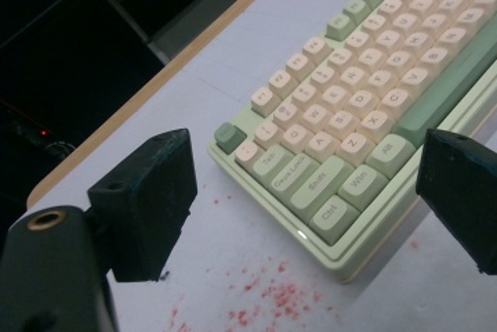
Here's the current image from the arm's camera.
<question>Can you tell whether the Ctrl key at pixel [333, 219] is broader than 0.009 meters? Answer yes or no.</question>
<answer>yes</answer>
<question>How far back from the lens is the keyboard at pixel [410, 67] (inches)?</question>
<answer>7.5 inches</answer>
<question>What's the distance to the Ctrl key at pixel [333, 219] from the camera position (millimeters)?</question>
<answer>151 millimeters</answer>
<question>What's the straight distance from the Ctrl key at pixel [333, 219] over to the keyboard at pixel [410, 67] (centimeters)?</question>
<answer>11.3 centimeters</answer>
